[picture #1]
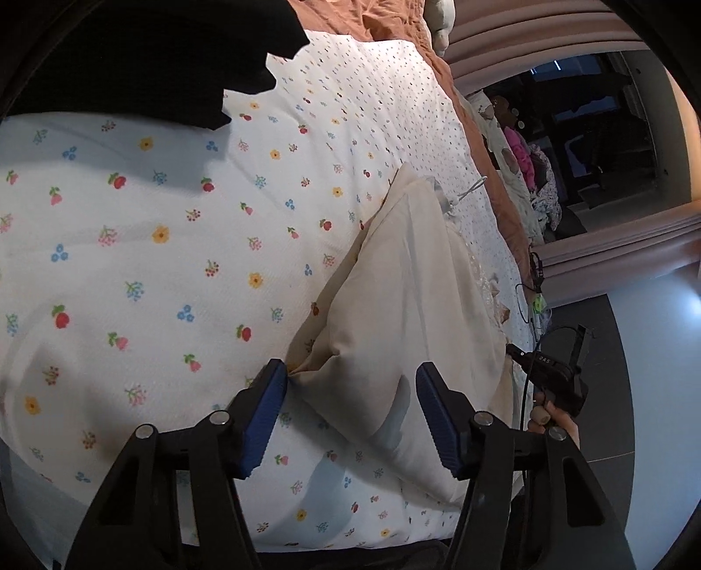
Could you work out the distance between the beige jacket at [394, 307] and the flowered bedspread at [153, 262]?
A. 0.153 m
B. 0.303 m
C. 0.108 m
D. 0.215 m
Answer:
C.
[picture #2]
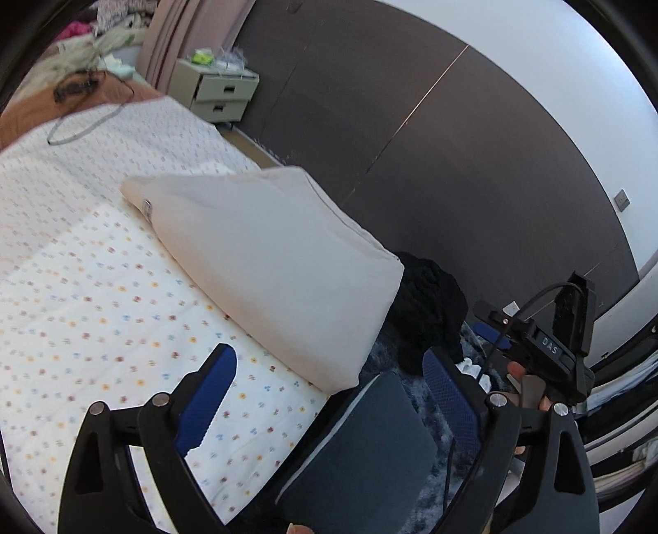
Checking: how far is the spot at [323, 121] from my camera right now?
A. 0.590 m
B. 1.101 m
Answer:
B.
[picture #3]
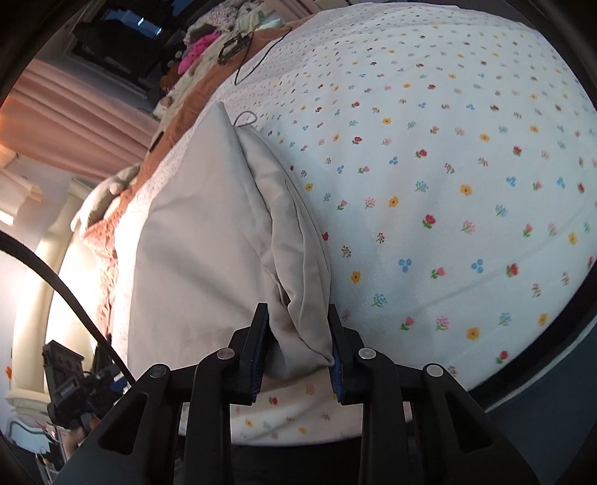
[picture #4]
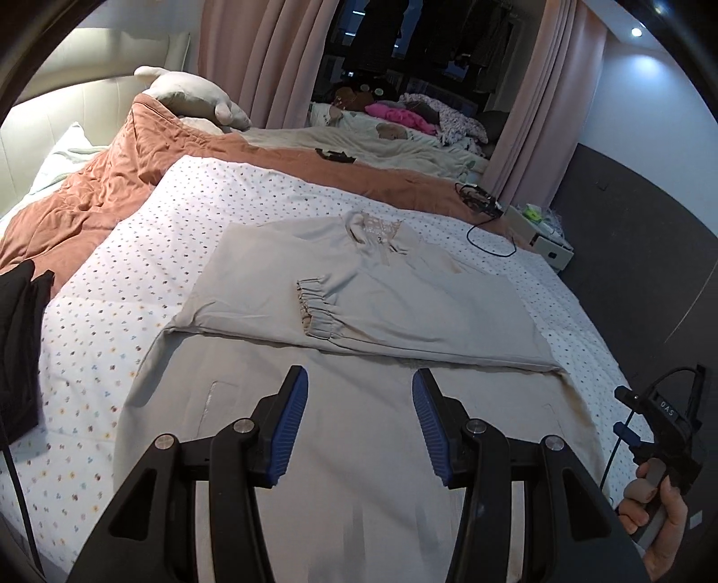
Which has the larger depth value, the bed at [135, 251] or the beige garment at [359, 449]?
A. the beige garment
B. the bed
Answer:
B.
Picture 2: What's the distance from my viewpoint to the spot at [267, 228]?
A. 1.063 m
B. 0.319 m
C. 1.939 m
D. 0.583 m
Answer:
B.
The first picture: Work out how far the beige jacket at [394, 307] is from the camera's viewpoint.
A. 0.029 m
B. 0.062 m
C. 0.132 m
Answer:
C.
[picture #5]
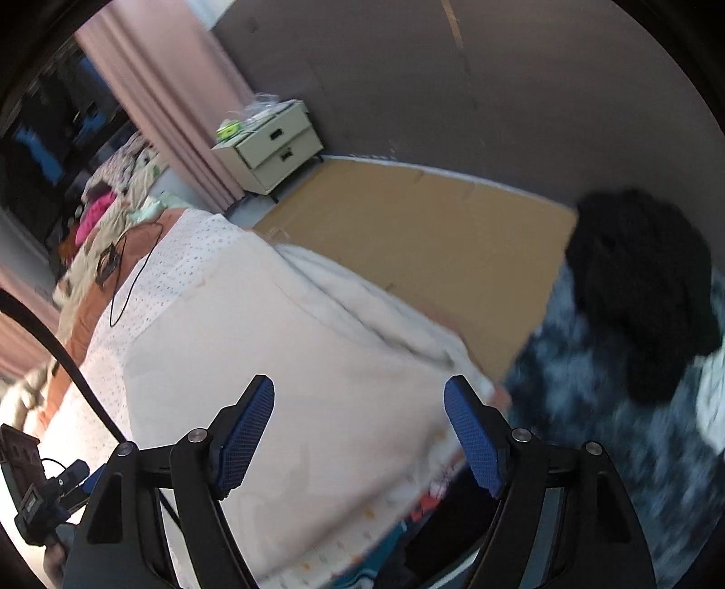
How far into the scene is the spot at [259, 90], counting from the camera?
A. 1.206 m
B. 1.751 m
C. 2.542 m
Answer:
A.
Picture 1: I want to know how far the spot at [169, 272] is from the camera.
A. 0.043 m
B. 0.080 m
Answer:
B.
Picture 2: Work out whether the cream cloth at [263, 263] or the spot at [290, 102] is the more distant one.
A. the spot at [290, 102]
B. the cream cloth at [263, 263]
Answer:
A.
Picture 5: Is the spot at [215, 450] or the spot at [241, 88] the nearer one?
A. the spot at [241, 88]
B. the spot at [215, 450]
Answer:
B.
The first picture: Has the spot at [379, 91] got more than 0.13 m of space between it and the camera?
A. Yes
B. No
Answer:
A.
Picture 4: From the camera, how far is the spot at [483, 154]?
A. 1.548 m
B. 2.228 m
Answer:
A.
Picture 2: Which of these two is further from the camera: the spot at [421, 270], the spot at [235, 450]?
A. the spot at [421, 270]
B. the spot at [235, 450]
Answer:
A.
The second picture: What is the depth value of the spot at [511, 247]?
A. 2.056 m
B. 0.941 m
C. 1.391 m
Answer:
B.
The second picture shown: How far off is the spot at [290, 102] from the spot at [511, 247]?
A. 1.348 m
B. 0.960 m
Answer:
A.
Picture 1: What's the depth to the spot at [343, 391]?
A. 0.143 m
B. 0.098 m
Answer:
B.
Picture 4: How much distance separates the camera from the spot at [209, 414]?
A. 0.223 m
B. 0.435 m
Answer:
A.
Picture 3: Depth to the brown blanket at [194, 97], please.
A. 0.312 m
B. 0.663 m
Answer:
B.
